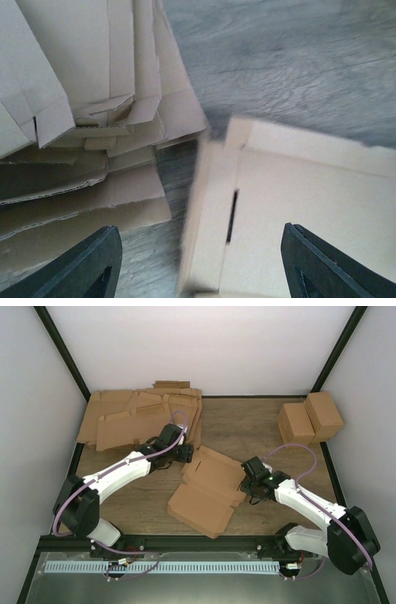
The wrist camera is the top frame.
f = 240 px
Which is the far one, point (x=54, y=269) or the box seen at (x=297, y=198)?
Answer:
box seen at (x=297, y=198)
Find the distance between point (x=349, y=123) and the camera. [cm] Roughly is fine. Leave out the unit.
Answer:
29
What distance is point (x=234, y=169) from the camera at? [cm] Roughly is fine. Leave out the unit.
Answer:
25
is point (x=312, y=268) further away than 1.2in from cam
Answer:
Yes.
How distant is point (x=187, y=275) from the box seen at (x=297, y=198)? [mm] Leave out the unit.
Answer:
132
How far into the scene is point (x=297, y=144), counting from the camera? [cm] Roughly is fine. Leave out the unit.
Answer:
27
